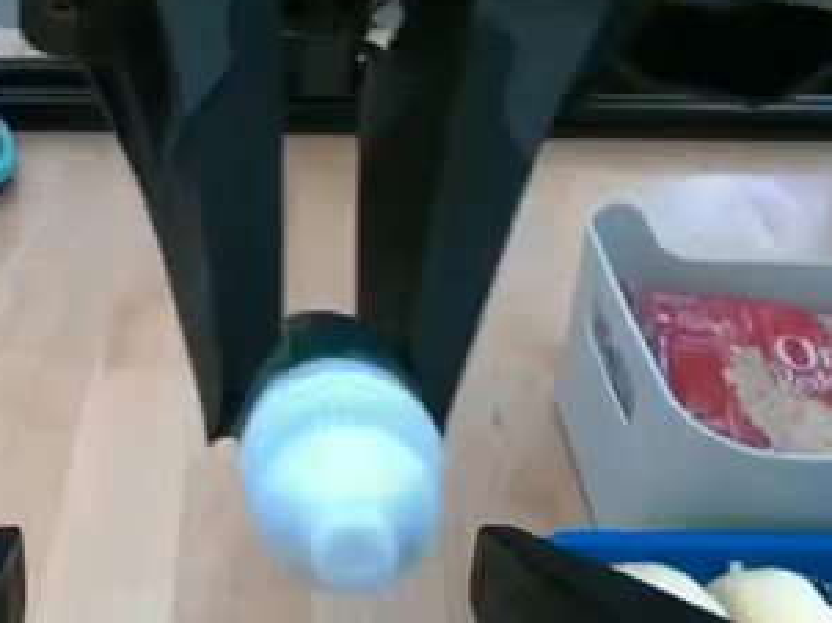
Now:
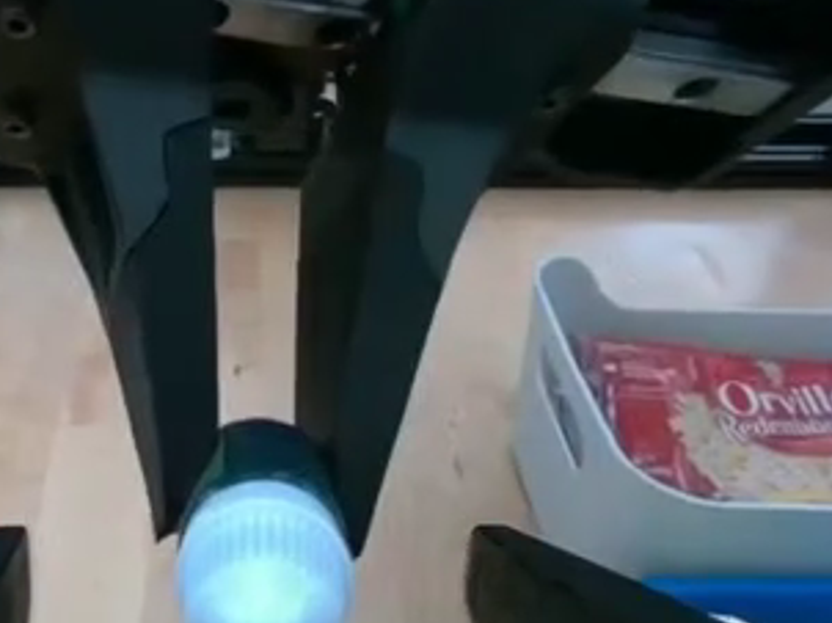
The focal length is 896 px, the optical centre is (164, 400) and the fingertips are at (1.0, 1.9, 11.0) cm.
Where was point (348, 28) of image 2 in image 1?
out of view
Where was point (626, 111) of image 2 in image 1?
[709, 26]
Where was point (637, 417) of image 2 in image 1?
[691, 368]
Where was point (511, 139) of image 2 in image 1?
[606, 16]
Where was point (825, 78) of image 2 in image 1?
out of view
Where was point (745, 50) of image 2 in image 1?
out of view
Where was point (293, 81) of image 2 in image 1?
out of view
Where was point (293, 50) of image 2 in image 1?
out of view
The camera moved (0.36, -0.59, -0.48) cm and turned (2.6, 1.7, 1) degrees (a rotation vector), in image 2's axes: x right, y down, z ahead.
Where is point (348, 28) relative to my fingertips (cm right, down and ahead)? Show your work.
Match in image 1: out of view, so can't triangulate
Estimated depth ~ 13.7 cm
Right of the camera = (x - centre x) * depth / focal length = (348 - 164) * 13.7 / 896 = 2.8 cm
Down from the camera = (y - centre y) * depth / focal length = (28 - 400) * 13.7 / 896 = -5.7 cm
Offset = (right, down, depth) - fingertips = (2.8, -5.7, 13.7) - (1.0, 1.9, 11.0) = (1.8, -7.6, 2.7) cm
Is that point where the fingertips would close? no
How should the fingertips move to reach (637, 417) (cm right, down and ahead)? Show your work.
Match in image 1: (691, 368)
Lens distortion: small
Without the rotation = (691, 368) rotated by (-2.6, -1.7, -1) degrees = (655, 400)
Disparity in x = 655 - 637 = 18 px
Pixels from centre = 655 - 164 = 491 px
Depth = (focal length * move right - pixels from centre * move ahead) / disparity = (896 * 0.36 - 491 * (-0.48)) / 18 = (322.56 - (-235.68)) / 18 = 558.24 / 18 = 31.0 cm
Right of the camera ~ 16.5 cm
Down from the camera ~ 0.6 cm
Offset = (right, down, depth) - fingertips = (16.5, 0.6, 31.0) - (1.0, 1.9, 11.0) = (15.5, -1.3, 20.0) cm
Is that point where the fingertips would close? no
